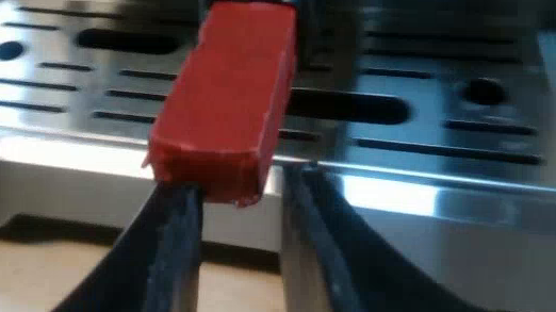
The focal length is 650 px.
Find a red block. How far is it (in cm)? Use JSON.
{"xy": [213, 135], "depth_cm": 13.1}
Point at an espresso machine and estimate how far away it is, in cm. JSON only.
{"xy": [31, 56], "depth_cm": 31.8}
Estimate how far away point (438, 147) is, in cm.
24.4
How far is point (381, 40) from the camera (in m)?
0.30
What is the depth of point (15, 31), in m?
0.34
